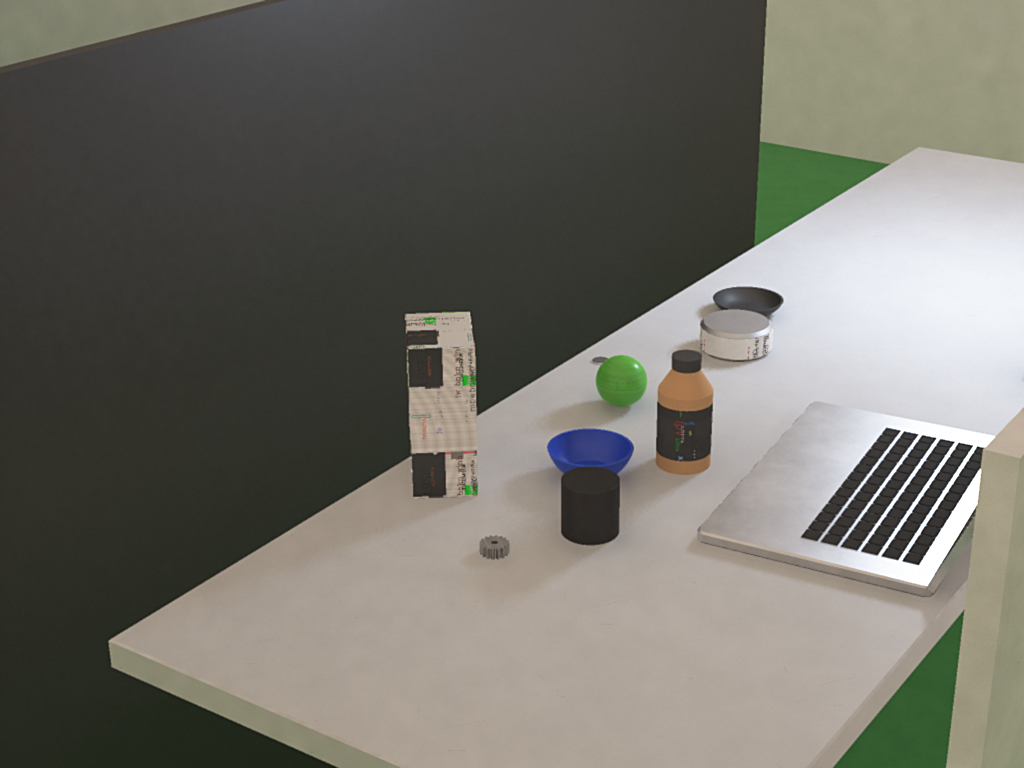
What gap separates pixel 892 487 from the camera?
164.8 cm

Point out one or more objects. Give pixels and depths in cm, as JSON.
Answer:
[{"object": "bottle", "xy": [684, 416], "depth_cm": 167.8}, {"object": "laptop", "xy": [858, 499], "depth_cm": 162.7}]

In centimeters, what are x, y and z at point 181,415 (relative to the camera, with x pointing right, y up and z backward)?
(-36.7, -3.5, -187.9)

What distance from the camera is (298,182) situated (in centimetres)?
195.4

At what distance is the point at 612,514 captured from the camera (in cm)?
157.1

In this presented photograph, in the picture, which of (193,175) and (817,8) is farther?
(817,8)

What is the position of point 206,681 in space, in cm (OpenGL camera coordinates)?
(-24.9, -24.2, -137.9)

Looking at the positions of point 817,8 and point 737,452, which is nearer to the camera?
point 737,452

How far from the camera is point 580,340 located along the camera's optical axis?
8.468 ft

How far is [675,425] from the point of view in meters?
1.685

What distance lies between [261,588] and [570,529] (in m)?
0.290

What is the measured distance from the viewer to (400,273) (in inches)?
84.99

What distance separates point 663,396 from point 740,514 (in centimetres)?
15.2

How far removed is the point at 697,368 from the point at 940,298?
598 millimetres

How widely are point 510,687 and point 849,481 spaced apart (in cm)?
46.9

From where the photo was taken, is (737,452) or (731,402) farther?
(731,402)

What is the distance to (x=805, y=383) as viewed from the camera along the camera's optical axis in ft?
6.259

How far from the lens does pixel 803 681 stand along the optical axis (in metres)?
1.369
